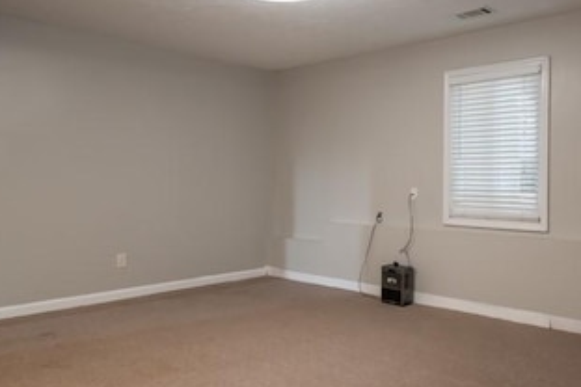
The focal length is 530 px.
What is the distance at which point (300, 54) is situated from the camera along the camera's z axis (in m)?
5.69

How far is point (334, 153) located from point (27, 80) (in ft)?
9.61

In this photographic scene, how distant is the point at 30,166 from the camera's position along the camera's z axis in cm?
496

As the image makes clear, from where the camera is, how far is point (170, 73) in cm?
574

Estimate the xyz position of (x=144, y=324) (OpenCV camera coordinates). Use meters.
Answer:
(-1.12, 1.04, 4.50)

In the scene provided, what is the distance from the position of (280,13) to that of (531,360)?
10.5 ft

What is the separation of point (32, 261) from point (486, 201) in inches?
156

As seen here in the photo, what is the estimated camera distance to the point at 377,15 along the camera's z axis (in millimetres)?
4237

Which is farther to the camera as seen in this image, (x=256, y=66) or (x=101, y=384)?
(x=256, y=66)

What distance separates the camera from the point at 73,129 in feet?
17.0

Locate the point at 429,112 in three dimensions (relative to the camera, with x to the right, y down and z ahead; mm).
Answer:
(1349, -780, 4950)

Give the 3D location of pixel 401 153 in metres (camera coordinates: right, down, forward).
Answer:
(1.13, -0.40, 5.22)

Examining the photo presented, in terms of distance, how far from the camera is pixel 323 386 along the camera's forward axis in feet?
9.94

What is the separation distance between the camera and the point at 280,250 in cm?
651

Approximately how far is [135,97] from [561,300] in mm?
4338

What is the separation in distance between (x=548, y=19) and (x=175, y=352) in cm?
378

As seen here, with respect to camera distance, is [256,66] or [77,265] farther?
[256,66]

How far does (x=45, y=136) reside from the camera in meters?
5.03

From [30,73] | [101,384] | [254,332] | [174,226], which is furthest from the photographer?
[174,226]

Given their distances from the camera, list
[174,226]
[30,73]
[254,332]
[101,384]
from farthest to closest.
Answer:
1. [174,226]
2. [30,73]
3. [254,332]
4. [101,384]

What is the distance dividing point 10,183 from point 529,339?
172 inches

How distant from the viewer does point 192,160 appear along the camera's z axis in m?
5.95

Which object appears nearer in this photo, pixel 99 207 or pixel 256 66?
pixel 99 207
